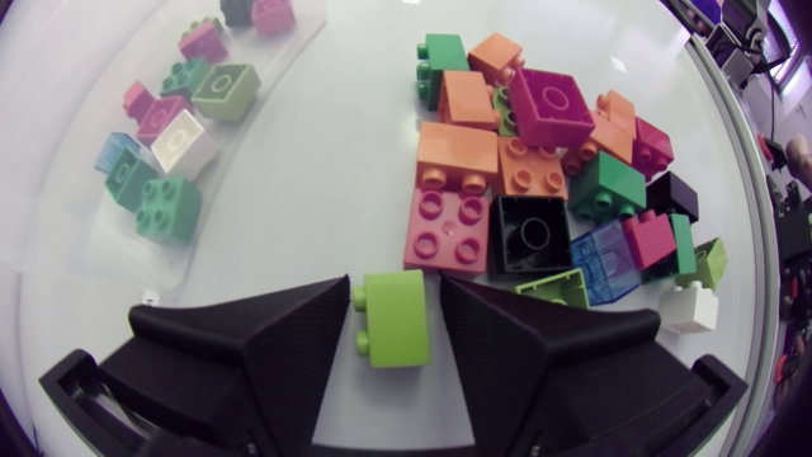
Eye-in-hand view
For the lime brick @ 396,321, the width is 0.020 m.
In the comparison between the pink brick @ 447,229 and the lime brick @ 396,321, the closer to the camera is the lime brick.
